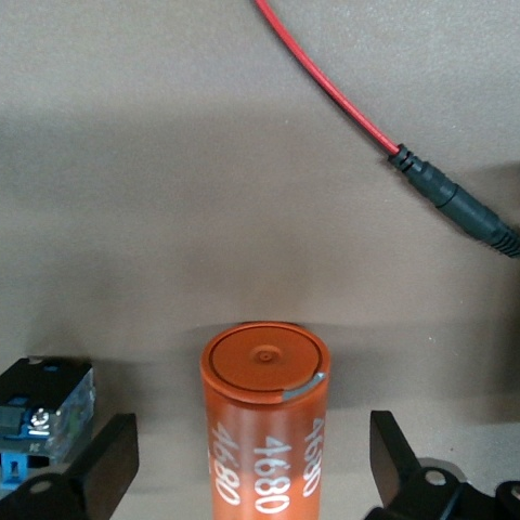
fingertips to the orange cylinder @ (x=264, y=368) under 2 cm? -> nope
